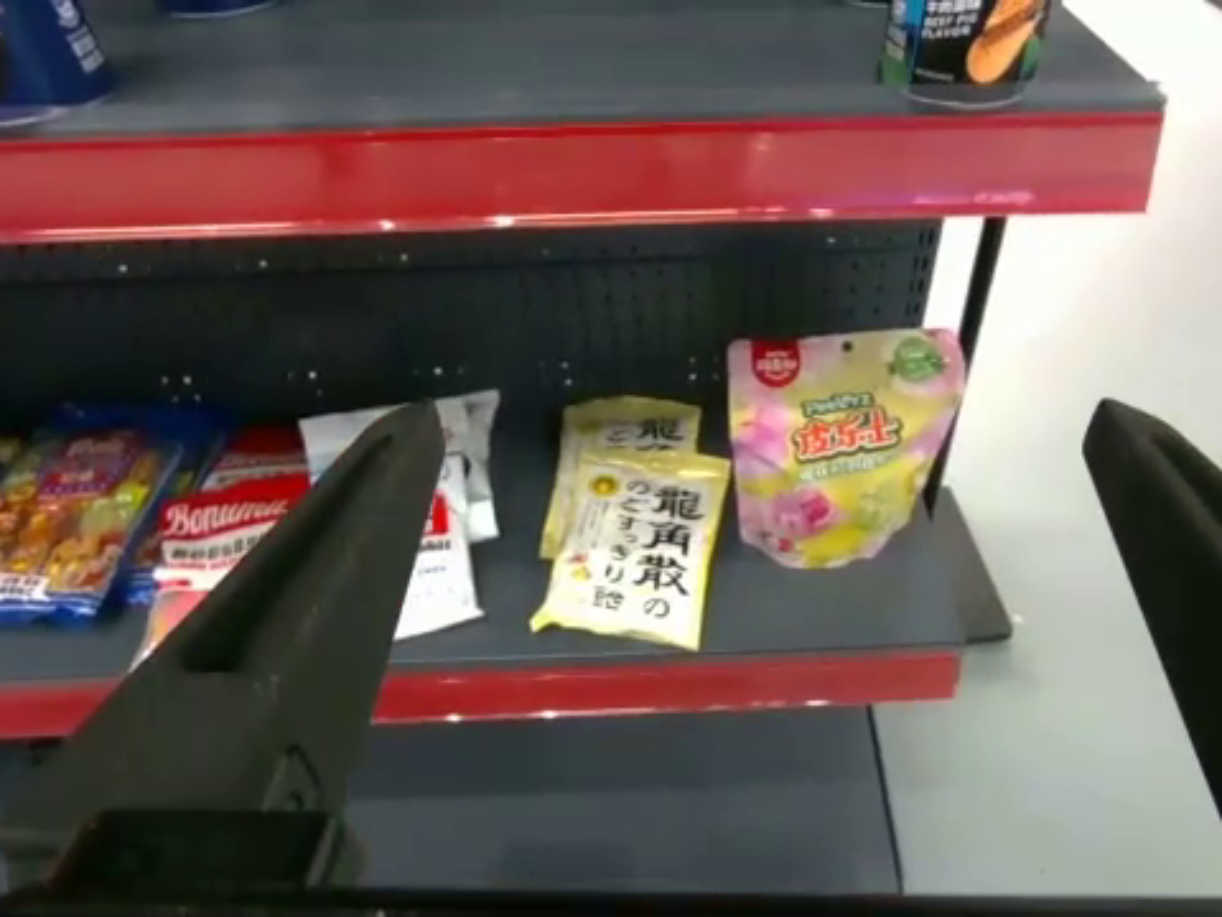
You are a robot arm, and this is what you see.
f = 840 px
Suppose the image is mirrored across its vertical midline. Is the pink-green pouch then left or right of centre?
left

A mislabeled point sits on the yellow packet at (637,551) although it was supposed to mark the pink-green pouch. Is the mistake an offset to the left or right?
left

